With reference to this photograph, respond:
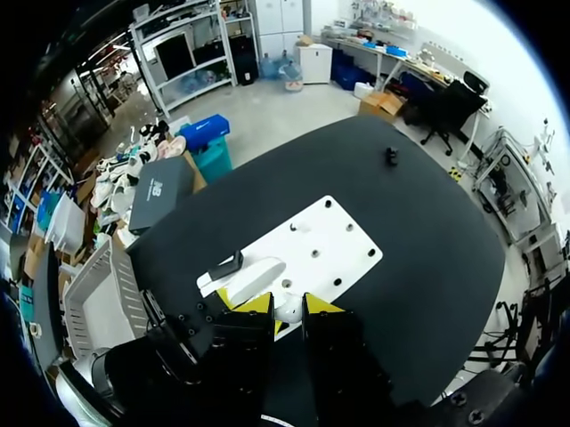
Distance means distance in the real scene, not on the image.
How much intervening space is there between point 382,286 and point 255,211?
0.275 meters

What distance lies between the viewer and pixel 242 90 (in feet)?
7.262

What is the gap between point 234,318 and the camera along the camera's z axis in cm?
8.3

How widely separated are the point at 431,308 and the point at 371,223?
214mm

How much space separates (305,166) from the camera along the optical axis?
1.337ft

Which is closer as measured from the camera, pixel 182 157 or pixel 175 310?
pixel 175 310

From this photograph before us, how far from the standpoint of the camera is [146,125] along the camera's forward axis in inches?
32.69

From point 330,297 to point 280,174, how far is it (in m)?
0.270

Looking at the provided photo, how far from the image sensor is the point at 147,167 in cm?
59.9

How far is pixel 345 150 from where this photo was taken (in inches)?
16.91

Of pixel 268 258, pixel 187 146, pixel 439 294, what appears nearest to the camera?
pixel 268 258

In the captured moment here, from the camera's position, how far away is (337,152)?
42.6cm

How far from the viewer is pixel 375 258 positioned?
30.1 centimetres

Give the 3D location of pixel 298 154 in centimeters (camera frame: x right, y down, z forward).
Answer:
(2.3, -16.5, 42.7)

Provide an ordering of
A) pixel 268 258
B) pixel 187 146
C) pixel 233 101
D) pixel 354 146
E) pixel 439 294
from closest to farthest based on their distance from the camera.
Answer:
pixel 268 258
pixel 439 294
pixel 354 146
pixel 187 146
pixel 233 101

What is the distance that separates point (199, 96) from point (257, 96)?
1138mm

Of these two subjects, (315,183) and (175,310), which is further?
(315,183)

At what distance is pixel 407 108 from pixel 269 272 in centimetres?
251.3

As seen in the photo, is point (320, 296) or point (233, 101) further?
point (233, 101)

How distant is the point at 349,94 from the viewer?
202.5 centimetres

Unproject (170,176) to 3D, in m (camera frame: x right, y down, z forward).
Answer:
(-0.448, -0.178, 0.595)

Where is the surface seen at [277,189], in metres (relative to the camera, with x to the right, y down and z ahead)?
(-0.024, -0.071, 0.382)

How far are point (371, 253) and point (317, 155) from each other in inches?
10.26
